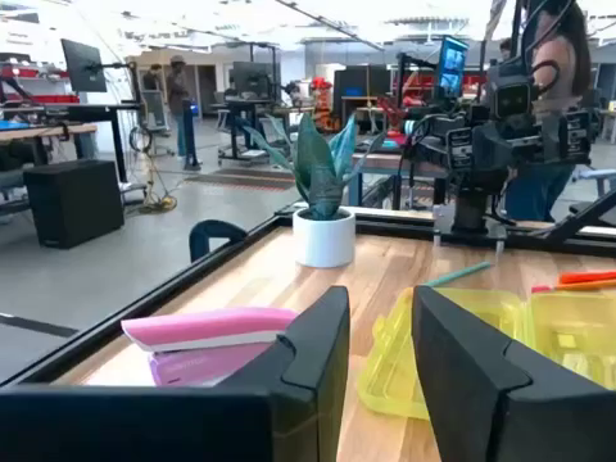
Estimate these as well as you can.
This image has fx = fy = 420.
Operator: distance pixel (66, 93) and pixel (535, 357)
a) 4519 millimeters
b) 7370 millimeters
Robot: a)
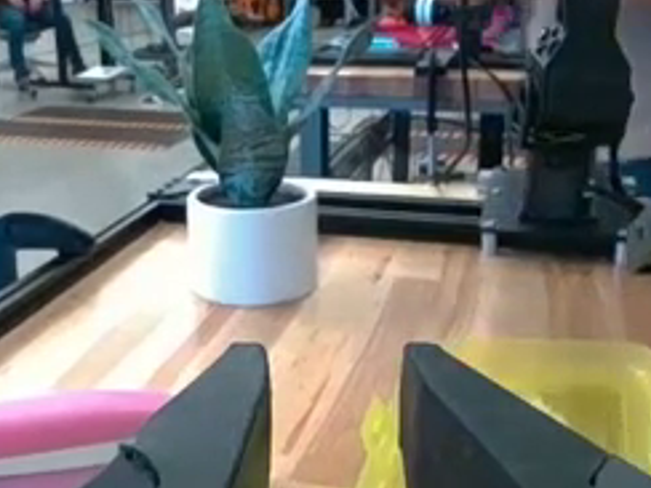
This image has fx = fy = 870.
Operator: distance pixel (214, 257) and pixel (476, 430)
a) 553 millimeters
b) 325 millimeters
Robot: a)
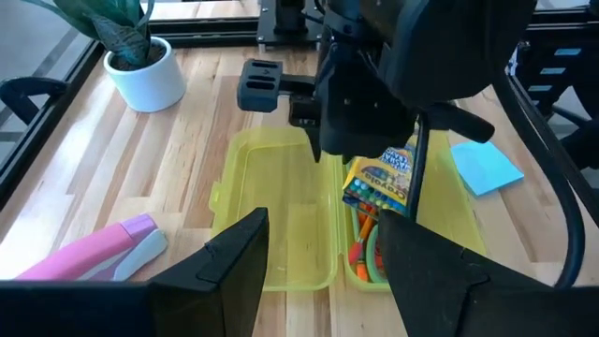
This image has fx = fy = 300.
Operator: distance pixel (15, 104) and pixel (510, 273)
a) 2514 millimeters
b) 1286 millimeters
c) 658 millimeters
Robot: c)
